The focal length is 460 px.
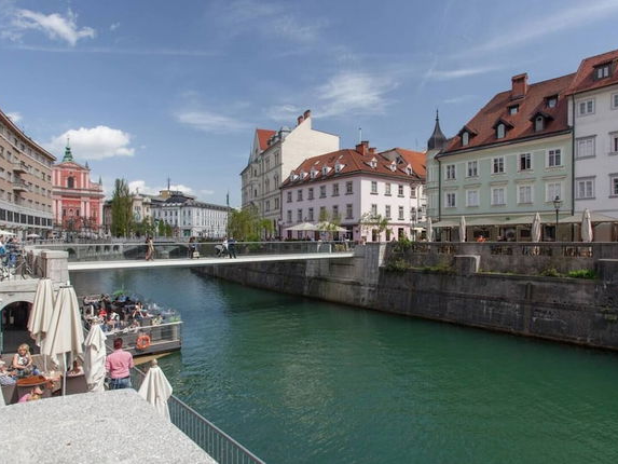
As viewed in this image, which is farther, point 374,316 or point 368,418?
point 374,316

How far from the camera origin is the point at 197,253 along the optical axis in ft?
96.2

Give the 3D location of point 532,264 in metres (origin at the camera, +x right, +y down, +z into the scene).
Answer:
(13.05, 1.92, 26.75)

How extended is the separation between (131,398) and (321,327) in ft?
86.4

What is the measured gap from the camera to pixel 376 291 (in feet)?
116

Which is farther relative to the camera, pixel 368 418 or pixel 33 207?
pixel 33 207

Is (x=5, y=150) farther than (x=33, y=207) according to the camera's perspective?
No

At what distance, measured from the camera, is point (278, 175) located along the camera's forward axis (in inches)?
2769

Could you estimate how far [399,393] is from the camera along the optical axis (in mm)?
17195

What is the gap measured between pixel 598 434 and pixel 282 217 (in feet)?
188

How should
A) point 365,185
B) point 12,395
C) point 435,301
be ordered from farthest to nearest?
point 365,185 > point 435,301 > point 12,395

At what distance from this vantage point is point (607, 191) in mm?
33007

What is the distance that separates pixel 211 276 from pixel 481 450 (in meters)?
51.8

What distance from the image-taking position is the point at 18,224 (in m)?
64.2

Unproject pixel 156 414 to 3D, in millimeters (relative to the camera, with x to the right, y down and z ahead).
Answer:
(-986, 1186, 2977)

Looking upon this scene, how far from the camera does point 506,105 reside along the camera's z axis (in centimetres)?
4208

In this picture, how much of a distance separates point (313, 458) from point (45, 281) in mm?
8261

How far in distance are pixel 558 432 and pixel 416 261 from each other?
64.5 feet

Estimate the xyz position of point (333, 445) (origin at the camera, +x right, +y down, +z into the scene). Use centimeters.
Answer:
(72, 615, 1324)

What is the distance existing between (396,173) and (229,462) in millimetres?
50291

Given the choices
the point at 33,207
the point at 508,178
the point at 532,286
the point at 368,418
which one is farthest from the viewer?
the point at 33,207

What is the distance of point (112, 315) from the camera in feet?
73.7

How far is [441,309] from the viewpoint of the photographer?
3023 cm
